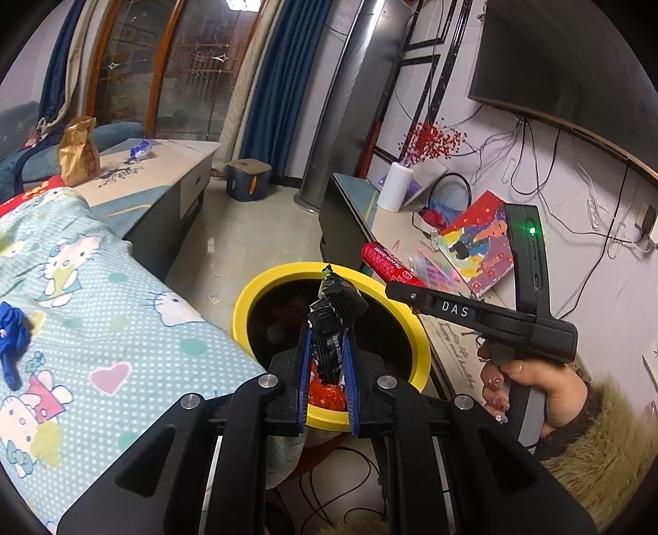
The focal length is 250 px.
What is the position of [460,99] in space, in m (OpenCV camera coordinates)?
(0.618, -0.790, 0.845)

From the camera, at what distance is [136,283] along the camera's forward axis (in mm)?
205

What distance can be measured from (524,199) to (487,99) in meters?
0.401

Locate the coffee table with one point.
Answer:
[176, 165]

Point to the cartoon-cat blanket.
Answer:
(103, 288)

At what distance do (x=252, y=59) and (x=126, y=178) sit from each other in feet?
4.366

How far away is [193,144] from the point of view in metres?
1.170

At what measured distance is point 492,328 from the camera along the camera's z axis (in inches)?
5.17

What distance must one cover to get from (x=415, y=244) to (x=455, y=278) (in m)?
0.184

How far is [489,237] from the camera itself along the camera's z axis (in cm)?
67.5

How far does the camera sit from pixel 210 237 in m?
1.239

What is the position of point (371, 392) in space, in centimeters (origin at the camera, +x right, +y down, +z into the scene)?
(1.5, 4.0, 7.6)

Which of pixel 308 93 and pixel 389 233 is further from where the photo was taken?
pixel 308 93

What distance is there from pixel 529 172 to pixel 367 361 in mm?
861

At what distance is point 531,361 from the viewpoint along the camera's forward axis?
0.408 feet

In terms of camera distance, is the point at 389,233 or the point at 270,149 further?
the point at 270,149

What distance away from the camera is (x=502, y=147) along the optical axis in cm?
66.1

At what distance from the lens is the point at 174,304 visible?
0.209 m

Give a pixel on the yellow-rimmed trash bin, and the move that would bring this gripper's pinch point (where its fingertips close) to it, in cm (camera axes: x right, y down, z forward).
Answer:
[288,275], offset (-5.8, -2.7, 25.1)

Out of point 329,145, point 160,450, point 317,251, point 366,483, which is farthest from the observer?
point 329,145
